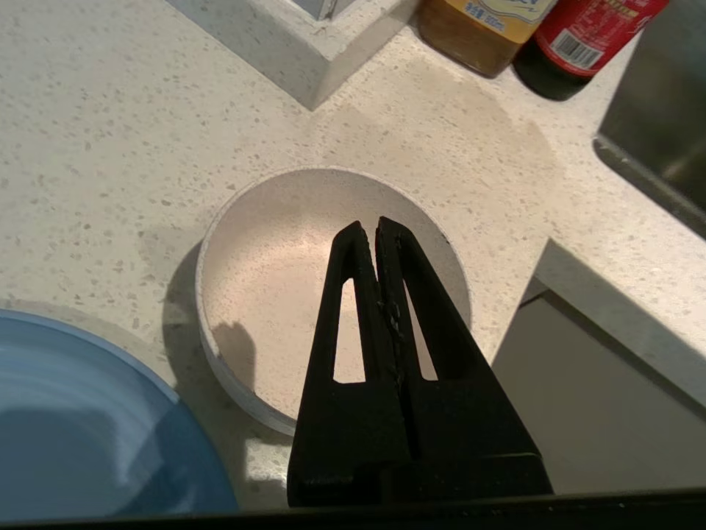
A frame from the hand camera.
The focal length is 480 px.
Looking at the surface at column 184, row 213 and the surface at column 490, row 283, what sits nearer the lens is the surface at column 184, row 213.
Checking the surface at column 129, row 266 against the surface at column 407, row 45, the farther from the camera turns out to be the surface at column 407, row 45.
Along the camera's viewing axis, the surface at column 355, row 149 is 295 mm out.
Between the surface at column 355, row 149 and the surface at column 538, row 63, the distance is 174 mm.
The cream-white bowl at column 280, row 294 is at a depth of 235 mm.
